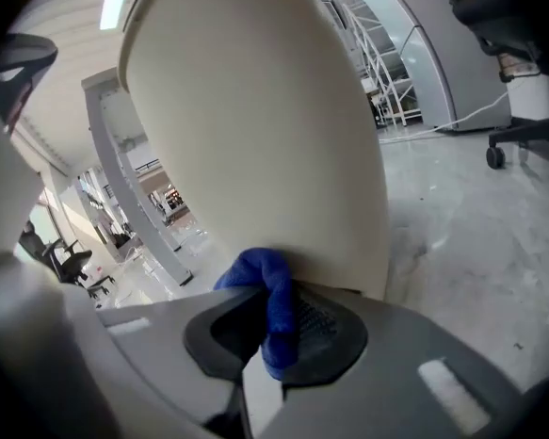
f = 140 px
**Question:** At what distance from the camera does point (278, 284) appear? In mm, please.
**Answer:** 97 millimeters

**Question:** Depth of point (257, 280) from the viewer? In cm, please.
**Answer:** 10.4 centimeters

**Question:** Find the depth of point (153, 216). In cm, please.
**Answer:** 69.1 centimeters

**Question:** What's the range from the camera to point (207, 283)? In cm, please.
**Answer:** 38.6 centimeters

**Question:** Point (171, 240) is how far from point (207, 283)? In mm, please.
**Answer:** 576 millimeters

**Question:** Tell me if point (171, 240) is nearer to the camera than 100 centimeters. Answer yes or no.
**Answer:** Yes

